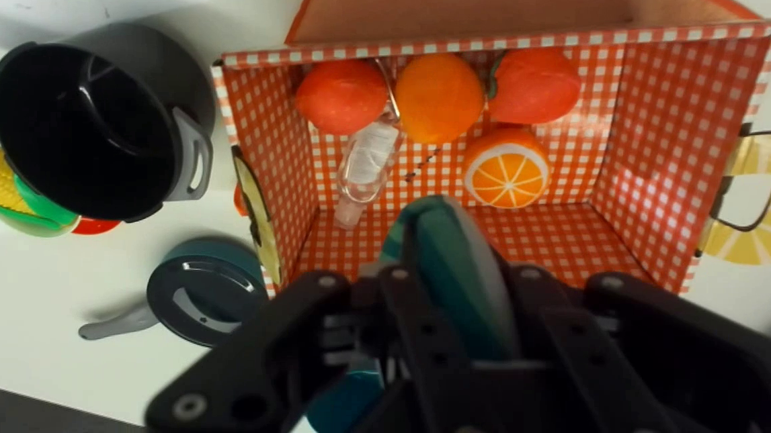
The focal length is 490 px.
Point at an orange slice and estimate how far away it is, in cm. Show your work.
Location: (507, 168)
Endpoints: (464, 167), (548, 167)
Apparent size = 548 − 464 = 84 px
Actual size ≈ 5.3 cm
Depth = focal length × actual size ÷ apparent size = 490 × 5.3 ÷ 84 = 30.9 cm
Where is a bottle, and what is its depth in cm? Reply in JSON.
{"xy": [370, 161], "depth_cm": 35.6}
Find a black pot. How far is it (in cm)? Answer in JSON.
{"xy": [91, 127], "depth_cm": 36.3}
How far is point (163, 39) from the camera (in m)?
0.32
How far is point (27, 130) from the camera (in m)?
0.31
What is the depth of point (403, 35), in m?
0.32
